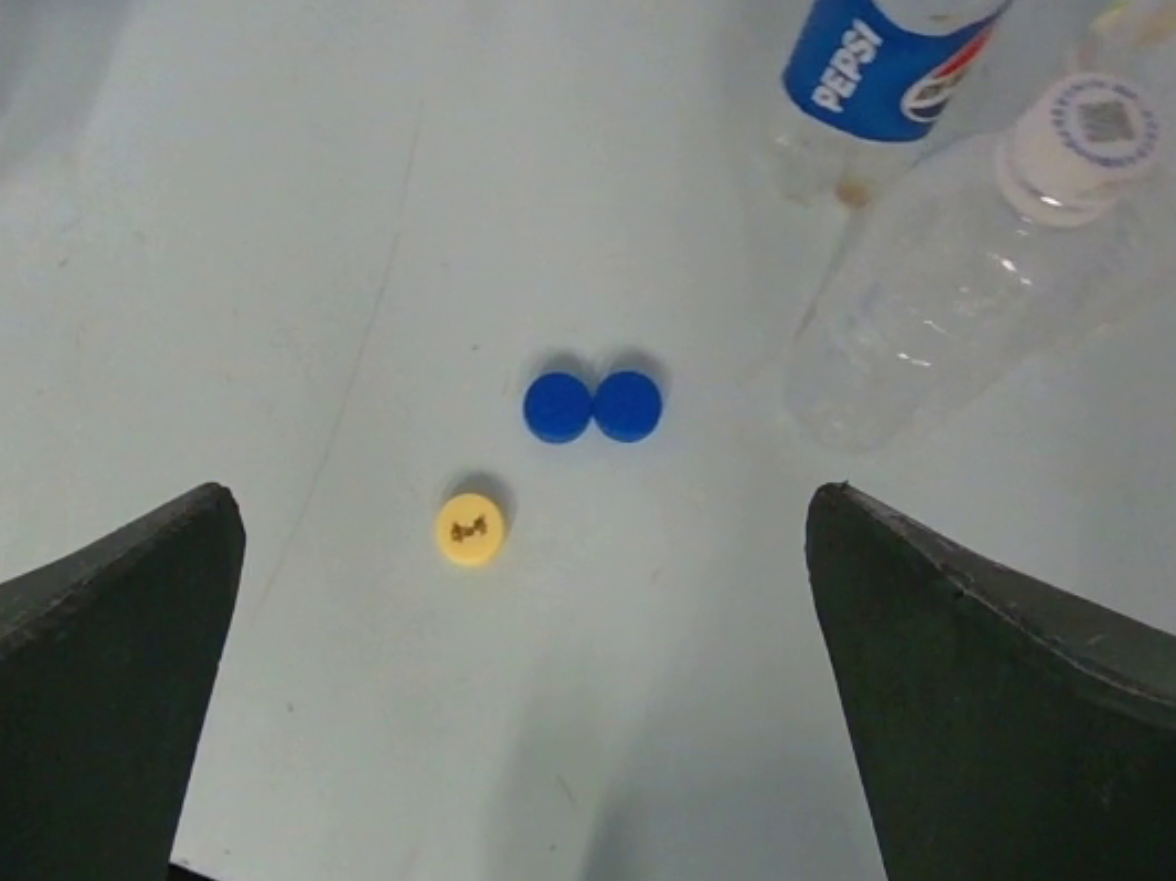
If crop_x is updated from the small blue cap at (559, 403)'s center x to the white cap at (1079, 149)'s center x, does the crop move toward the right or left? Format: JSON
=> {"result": "right"}
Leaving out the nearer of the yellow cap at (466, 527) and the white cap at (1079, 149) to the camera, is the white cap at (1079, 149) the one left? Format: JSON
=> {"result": "no"}
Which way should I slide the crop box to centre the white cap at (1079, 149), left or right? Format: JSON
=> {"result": "right"}
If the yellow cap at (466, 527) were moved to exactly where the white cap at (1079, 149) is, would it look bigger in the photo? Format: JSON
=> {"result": "yes"}
